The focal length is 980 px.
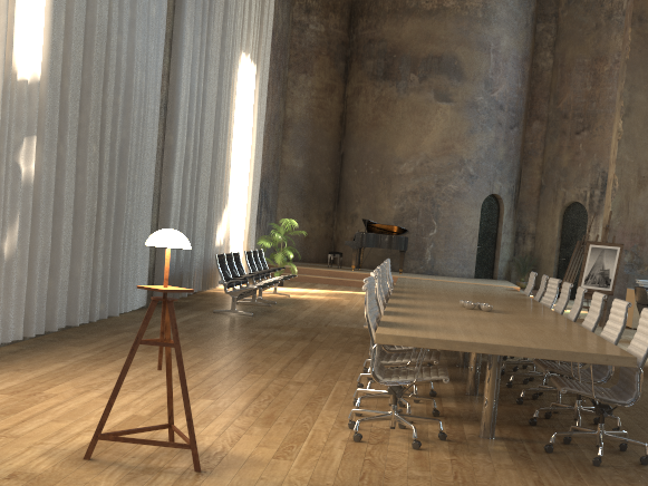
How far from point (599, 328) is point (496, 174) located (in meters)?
9.35

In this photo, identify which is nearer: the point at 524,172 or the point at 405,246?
the point at 405,246

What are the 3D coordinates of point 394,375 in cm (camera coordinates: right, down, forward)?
(47, 88, 647)

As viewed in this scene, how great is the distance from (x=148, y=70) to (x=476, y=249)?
14692 millimetres

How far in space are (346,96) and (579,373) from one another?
21270 millimetres

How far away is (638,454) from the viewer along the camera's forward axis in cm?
658

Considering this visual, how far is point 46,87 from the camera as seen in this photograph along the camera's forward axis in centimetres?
933

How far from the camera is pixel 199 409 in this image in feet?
22.9

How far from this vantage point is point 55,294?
990cm

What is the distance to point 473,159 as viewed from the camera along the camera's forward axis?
2549cm

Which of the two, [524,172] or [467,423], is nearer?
[467,423]

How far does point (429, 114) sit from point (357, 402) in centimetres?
1887

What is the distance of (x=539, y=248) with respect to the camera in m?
26.7

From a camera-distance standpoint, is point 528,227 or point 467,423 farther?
point 528,227

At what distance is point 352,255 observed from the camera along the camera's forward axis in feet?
78.4

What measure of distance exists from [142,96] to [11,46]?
390cm

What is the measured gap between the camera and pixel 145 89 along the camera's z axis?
12.5 metres

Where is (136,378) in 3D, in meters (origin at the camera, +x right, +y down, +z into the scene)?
(-1.52, 1.11, 8.09)

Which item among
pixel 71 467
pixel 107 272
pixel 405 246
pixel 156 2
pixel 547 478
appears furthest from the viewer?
pixel 405 246

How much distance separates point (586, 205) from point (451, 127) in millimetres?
4109

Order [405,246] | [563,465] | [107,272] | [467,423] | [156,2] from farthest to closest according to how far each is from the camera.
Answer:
[405,246] → [156,2] → [107,272] → [467,423] → [563,465]

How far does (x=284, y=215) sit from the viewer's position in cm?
2608

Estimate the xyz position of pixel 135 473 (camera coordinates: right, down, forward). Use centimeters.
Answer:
(-99, 121, 517)
